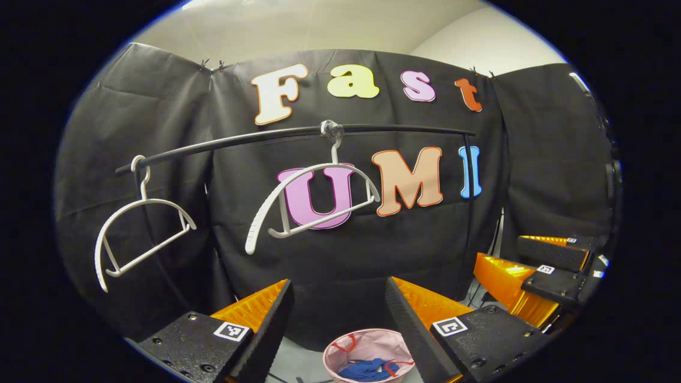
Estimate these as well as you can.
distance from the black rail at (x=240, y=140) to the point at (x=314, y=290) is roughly 76.2 cm
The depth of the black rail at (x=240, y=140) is 27.0 cm.
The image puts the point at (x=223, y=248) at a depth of 68.0 cm.
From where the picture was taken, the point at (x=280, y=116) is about 70.7 cm away.
